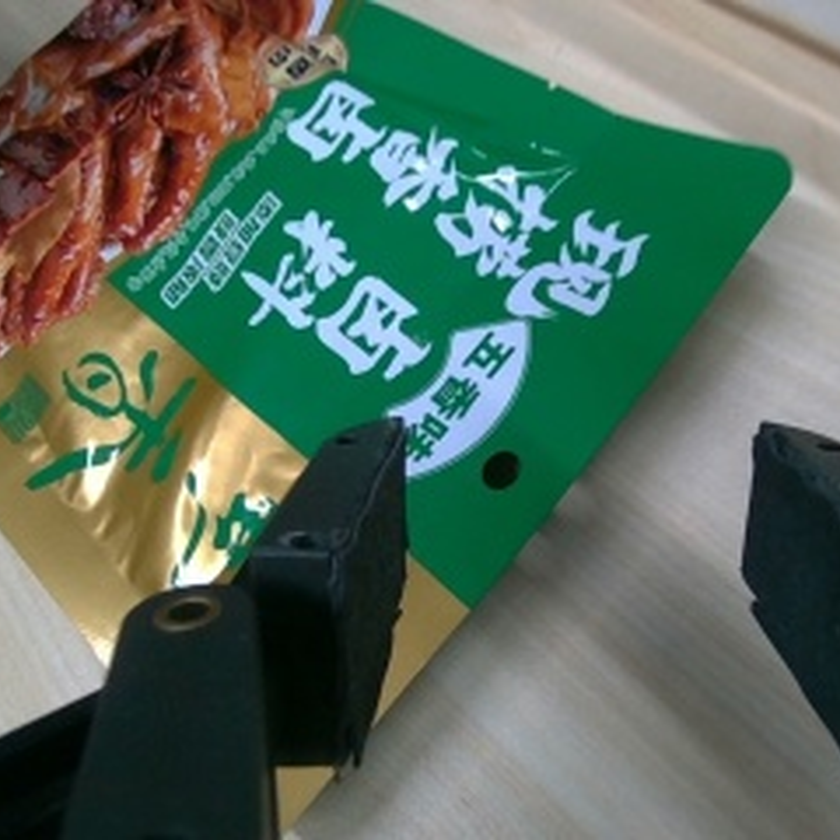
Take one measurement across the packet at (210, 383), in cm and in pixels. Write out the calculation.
Real size ≈ 16.7 cm
Opposite edges: (15, 544), (564, 93)
Apparent size = √((564 - 15)² + (544 - 93)²) = 710 px
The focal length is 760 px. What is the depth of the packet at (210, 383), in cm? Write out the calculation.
Distance = focal length · real size / apparent size = 760 · 16.7 / 710 = 17.9 cm
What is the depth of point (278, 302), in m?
0.174
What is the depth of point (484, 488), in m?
0.143
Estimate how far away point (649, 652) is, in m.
0.141
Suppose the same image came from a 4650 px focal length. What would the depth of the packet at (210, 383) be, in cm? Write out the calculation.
Distance = focal length · real size / apparent size = 4650 · 16.7 / 710 = 109.4 cm
